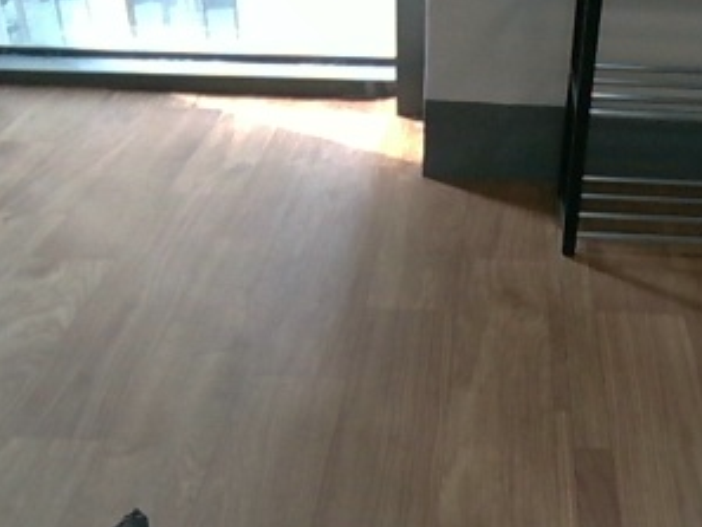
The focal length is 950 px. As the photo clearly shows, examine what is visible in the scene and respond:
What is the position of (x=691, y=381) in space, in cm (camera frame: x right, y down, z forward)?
(35.6, 12.3, 95.3)

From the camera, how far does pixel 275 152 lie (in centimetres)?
157.1

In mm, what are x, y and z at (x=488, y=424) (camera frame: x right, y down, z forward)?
(133, 156, 901)

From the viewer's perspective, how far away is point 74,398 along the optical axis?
0.97 meters

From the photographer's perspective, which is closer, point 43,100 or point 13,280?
point 13,280

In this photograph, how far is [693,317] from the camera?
106.5 centimetres

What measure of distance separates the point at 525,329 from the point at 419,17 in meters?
0.67

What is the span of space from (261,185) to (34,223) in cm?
32.1

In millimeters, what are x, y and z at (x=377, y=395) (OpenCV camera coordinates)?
(27, 134, 949)

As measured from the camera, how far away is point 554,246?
1239 millimetres

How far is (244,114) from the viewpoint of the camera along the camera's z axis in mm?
1741

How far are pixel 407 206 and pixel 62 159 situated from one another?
57.2cm

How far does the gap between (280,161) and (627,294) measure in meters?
0.63

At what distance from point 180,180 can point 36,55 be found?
2.157ft

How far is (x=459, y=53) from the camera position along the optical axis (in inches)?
50.91

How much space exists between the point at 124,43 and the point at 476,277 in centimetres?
108.6

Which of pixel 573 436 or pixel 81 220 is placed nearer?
pixel 573 436

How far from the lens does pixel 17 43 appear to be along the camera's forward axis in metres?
1.99

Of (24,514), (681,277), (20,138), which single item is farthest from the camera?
(20,138)

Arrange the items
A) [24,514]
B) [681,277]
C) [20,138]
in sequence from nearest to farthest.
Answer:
[24,514]
[681,277]
[20,138]

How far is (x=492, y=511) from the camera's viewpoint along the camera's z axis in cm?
79.5

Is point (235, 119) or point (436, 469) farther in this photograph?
point (235, 119)

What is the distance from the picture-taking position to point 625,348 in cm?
101.3
